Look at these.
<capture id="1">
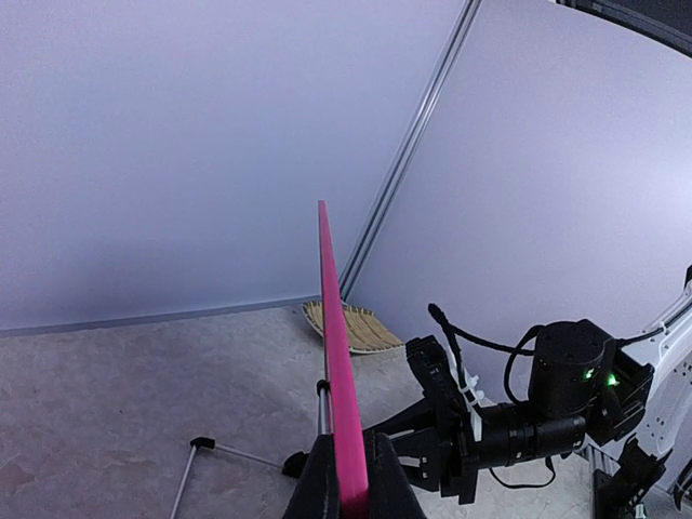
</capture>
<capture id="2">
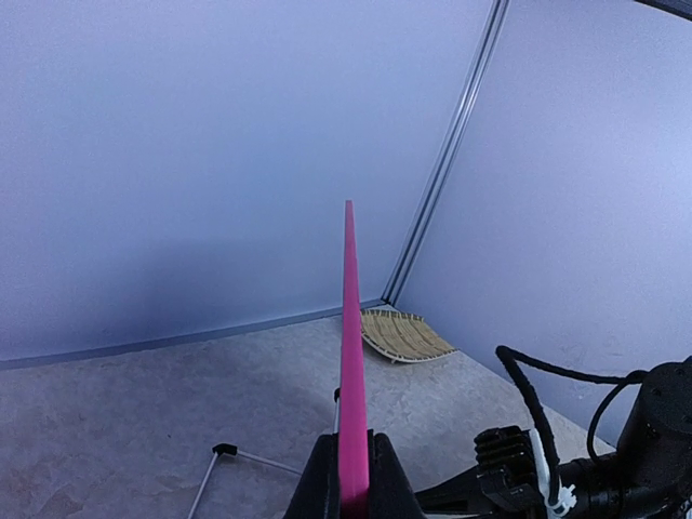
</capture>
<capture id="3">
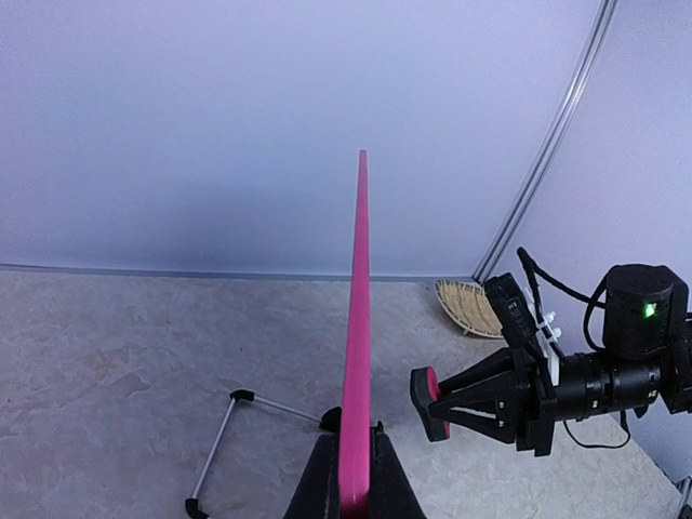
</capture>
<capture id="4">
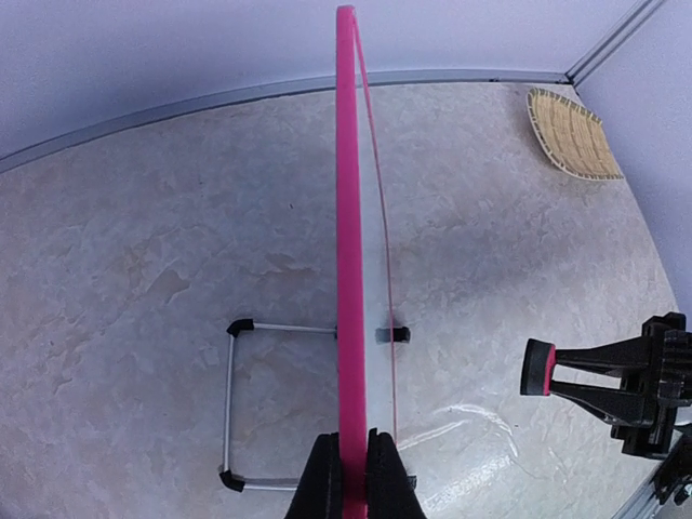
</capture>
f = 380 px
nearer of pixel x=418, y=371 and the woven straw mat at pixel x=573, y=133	pixel x=418, y=371
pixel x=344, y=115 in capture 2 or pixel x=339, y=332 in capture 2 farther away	pixel x=339, y=332 in capture 2
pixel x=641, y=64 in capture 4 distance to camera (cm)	52
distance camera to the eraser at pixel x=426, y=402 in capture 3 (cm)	30
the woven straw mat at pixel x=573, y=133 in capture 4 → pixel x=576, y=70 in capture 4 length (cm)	23
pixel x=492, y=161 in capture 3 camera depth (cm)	76
